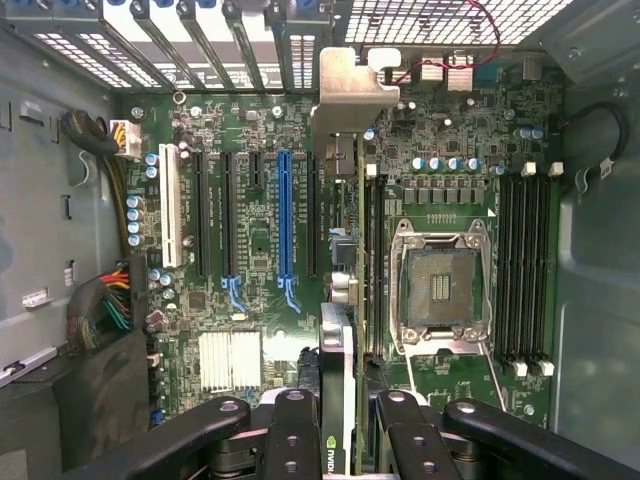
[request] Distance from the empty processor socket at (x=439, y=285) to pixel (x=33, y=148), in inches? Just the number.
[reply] 10.6
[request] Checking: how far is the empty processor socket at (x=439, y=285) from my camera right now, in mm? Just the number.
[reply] 296
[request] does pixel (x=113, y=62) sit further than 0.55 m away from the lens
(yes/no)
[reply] no
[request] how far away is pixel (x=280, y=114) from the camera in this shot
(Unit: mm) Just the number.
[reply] 283
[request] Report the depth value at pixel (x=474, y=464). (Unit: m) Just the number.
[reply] 0.093
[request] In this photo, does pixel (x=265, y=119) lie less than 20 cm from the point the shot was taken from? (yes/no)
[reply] no
